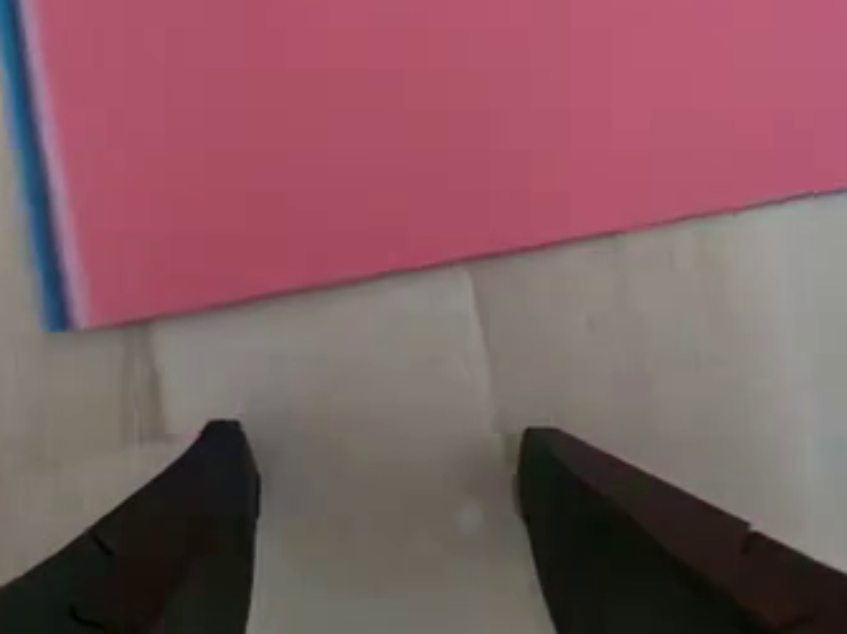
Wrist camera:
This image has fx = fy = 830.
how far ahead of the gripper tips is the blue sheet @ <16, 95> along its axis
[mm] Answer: 21 millimetres
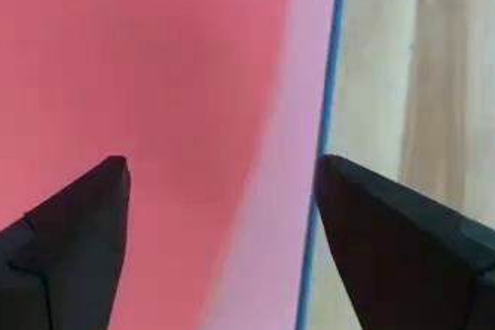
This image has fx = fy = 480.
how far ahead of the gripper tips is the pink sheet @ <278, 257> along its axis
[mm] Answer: 52 millimetres
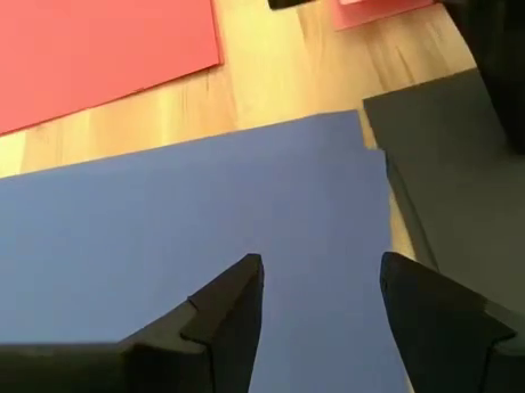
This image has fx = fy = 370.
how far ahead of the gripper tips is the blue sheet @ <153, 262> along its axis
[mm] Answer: 56 millimetres
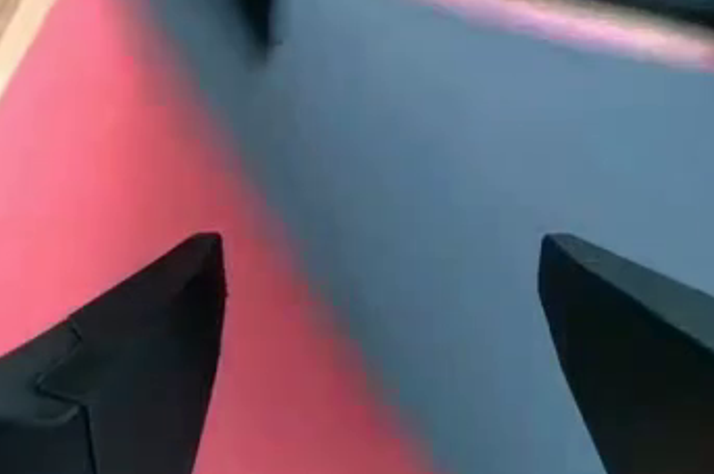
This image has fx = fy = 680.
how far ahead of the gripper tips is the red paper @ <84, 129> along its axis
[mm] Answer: 102 millimetres
